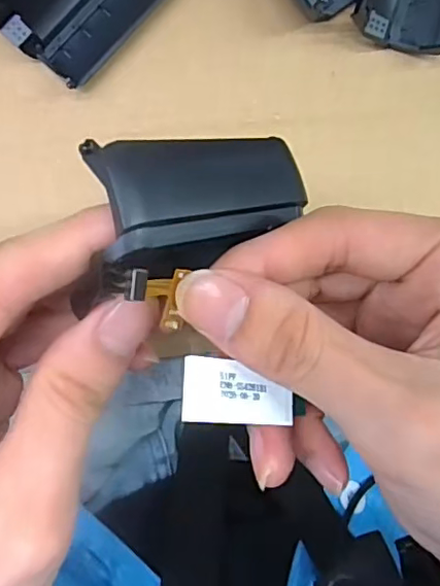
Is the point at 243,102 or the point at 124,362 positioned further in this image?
the point at 243,102

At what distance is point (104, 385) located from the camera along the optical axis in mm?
151

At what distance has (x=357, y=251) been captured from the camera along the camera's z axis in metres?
0.15

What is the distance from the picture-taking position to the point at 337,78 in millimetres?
247

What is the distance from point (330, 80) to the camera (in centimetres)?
24.7

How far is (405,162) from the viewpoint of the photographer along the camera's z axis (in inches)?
10.01

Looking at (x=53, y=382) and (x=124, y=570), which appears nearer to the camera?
(x=53, y=382)

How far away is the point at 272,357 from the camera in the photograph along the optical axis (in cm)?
14.0

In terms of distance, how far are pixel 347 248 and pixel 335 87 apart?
124mm

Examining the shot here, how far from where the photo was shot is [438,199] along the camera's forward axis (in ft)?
0.84

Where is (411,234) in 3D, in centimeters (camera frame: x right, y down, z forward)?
(5.0, -1.6, 15.1)

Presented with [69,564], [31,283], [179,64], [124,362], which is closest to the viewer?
[31,283]

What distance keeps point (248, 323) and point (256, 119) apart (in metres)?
0.13

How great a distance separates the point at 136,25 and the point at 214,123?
0.172 ft

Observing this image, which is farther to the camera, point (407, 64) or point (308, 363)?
point (407, 64)

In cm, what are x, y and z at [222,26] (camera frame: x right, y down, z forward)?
(0.1, -11.4, 23.8)

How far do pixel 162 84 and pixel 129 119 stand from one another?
21 millimetres

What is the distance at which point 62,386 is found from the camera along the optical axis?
14.4 centimetres

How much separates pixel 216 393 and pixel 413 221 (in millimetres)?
68

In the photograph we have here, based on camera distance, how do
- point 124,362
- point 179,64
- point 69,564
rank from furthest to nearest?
1. point 69,564
2. point 179,64
3. point 124,362

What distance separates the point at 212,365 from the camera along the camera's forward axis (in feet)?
0.50

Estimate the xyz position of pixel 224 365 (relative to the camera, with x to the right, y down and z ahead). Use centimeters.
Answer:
(0.1, 1.9, 15.4)
